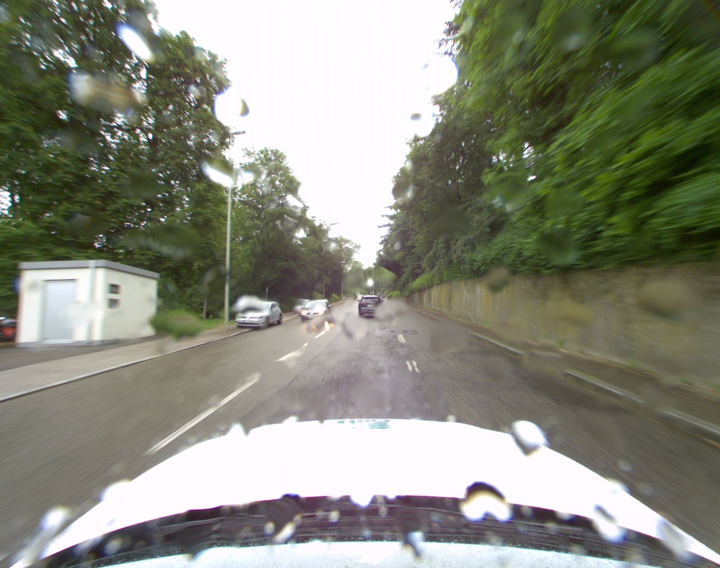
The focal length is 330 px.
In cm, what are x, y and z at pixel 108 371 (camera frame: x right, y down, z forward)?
(-594, 204, 776)

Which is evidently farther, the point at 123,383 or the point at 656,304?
the point at 123,383

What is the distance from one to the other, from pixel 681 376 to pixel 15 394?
11215 mm

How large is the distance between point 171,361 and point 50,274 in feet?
25.1

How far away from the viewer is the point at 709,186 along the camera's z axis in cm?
418

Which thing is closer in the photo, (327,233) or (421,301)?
(421,301)

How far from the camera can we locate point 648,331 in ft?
19.4

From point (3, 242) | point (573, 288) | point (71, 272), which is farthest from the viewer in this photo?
point (3, 242)

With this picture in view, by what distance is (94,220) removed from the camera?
19367 mm

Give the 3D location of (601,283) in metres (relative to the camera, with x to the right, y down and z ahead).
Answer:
(5.25, 0.00, 7.22)

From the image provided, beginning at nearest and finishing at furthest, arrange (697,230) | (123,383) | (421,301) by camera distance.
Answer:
(697,230) < (123,383) < (421,301)

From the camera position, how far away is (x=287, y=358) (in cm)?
812

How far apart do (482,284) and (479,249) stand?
5.76 ft

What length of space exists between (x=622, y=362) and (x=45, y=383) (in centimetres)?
1152

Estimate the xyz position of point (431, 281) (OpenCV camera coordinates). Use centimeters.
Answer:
(660, -25, 3038)

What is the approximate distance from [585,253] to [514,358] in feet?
9.06

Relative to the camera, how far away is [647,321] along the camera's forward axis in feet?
19.5

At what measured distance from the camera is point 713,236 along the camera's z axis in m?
5.00

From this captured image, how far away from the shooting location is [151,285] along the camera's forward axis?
14.6 meters

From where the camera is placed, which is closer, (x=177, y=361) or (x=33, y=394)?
(x=33, y=394)

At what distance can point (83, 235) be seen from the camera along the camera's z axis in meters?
18.5

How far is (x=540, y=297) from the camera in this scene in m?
9.98

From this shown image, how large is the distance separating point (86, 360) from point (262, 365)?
220 inches
